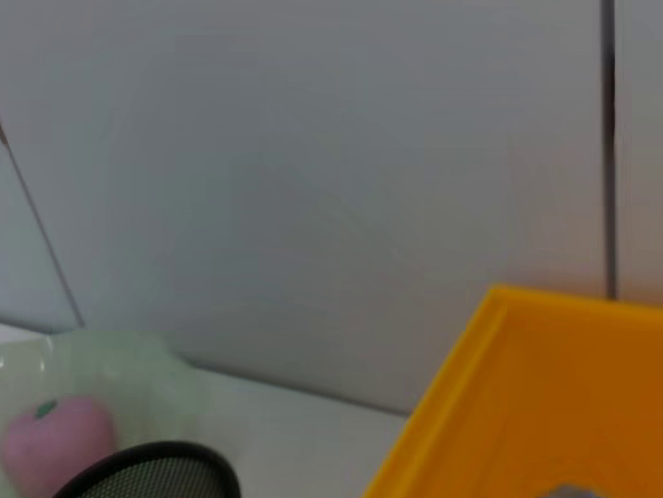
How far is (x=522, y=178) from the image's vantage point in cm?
38.2

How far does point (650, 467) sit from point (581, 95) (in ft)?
0.624

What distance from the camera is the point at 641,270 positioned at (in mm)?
381

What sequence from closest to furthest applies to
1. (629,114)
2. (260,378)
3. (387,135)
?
1. (629,114)
2. (387,135)
3. (260,378)

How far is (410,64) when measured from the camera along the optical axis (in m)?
0.378

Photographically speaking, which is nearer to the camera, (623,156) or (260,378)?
(623,156)

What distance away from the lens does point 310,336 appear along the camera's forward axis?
20.02 inches

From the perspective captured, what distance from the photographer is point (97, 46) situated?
459 millimetres

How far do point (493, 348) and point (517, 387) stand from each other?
44 mm

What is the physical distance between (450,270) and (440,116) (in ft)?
0.297

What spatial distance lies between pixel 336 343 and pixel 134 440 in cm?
14.0

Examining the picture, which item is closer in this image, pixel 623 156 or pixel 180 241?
pixel 623 156

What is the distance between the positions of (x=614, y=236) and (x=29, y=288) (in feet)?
1.479

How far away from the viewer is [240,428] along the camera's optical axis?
511mm

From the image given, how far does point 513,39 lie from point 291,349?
261 millimetres

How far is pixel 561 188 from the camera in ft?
1.233

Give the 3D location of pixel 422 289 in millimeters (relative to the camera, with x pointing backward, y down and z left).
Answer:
(-445, 23, -52)

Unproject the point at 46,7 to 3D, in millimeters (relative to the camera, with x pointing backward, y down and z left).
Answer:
(-462, -141, 166)

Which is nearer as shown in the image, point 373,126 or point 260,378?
point 373,126

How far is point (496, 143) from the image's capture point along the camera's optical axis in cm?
37.9

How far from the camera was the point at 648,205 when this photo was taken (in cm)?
36.3

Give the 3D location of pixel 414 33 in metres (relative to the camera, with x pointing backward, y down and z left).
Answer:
(-0.369, -0.102, -0.039)

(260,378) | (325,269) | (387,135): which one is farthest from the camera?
(260,378)
